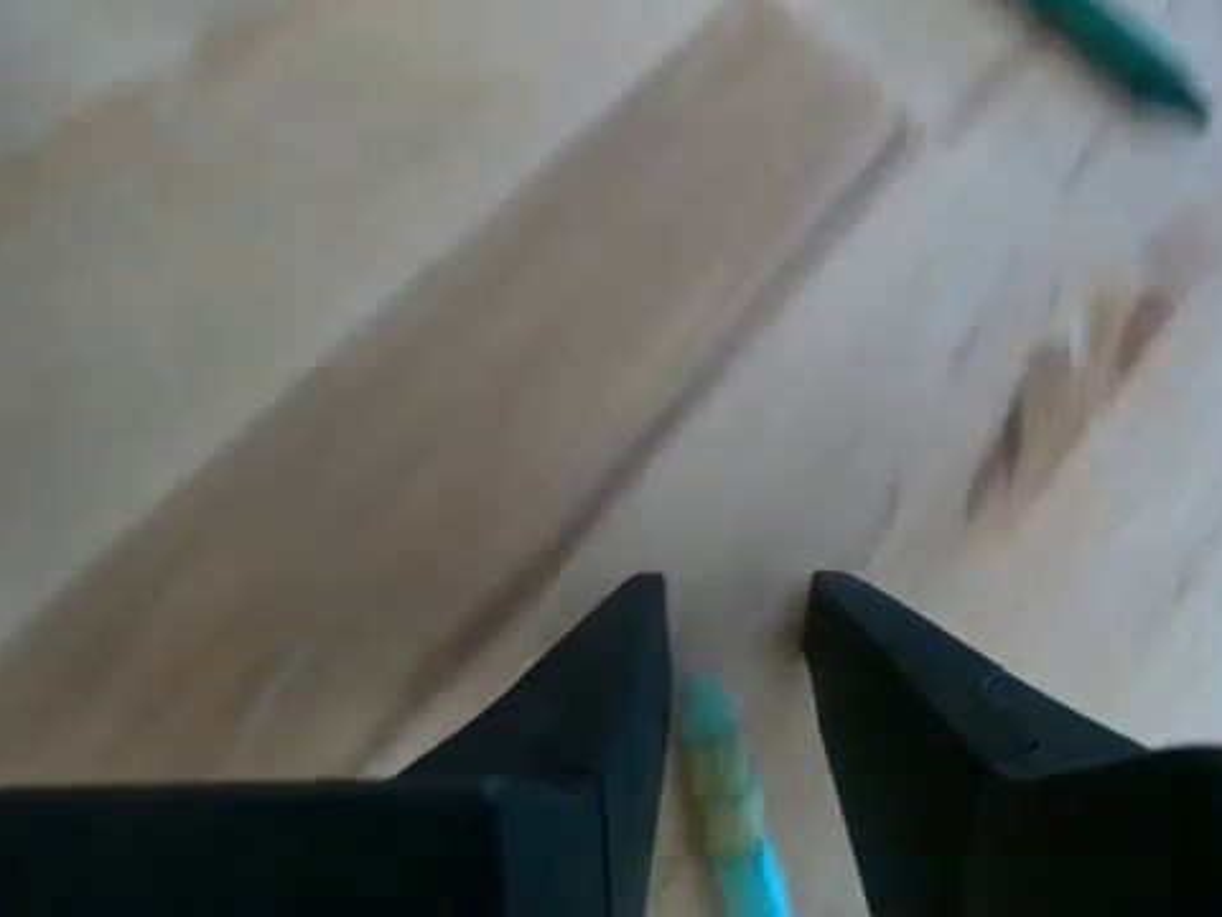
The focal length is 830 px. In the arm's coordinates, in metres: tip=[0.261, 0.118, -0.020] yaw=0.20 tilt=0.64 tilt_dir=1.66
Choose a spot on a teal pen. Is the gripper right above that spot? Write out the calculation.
Teal pen: pixel (719, 790)
Going straight down, the gripper lands at: (739, 602)
Error right in the image ~ -0.004 m
Error up in the image ~ -0.024 m
Image right, in the arm's axes = (cos(yaw), sin(yaw)) = (cos(0.20), sin(0.20)) = (0.980, 0.199)
Image up, in the arm's axes = (-sin(yaw), cos(yaw)) = (-0.199, 0.980)
Move = error right * image right + error up * image up = -0.004 * (0.980, 0.199) + (-0.024) * (-0.199, 0.980) = (0.001, -0.024) m
Target = tip + move = (0.261, 0.118) + (0.001, -0.024) = (0.262, 0.094) m
Length of the move = sqrt(0.001**2 + (-0.024)**2) = 0.024 m
Lined up (within 0.02 m)? 0.024 >= 0.02, so no
